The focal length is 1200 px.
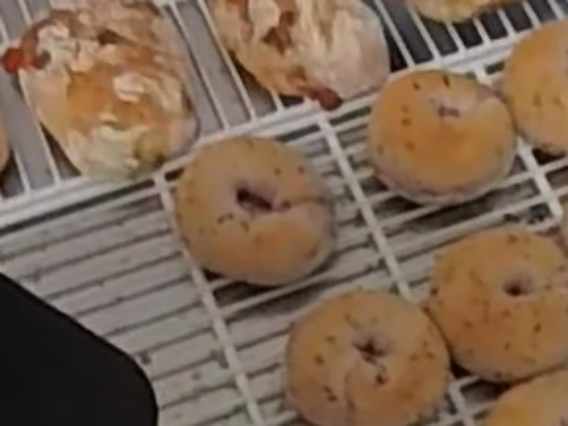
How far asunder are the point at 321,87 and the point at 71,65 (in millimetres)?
163

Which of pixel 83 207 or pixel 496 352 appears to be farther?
pixel 83 207

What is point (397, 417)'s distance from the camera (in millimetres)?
688

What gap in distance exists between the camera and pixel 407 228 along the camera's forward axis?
0.793 metres

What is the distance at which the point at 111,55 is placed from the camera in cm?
77.4

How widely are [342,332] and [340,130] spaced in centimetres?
17.0

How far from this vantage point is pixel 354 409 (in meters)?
0.687

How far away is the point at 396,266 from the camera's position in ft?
2.548

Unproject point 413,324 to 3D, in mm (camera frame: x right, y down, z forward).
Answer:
(77, 67, 710)

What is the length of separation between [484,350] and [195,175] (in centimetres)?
20.7

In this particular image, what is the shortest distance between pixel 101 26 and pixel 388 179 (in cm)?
20.9

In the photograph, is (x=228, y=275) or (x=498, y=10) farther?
(x=498, y=10)

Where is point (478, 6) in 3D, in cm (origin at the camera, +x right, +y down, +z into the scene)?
(13.6, -14.3, 83.7)

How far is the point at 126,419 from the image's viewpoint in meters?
0.434

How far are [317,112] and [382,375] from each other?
20.5cm

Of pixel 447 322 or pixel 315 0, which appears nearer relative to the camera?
pixel 447 322

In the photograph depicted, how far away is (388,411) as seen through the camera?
0.686 meters

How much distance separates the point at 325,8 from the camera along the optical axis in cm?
80.5

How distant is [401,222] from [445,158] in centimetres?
5.5

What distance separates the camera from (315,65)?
0.798 meters

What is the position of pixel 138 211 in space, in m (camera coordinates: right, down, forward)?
(-0.094, -0.001, 0.786)
